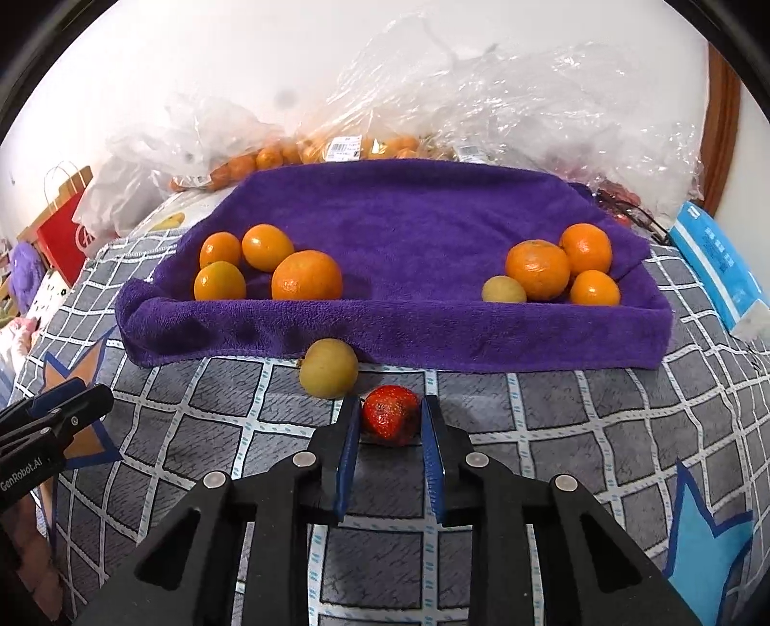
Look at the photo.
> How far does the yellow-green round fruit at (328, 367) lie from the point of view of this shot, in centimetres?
12 cm
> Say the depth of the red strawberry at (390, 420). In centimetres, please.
11 cm
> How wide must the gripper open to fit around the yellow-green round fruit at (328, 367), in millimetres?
26 mm
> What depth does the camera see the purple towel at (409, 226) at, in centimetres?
23 cm
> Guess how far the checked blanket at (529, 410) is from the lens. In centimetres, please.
13 cm
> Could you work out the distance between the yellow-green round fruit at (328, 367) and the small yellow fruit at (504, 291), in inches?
4 in
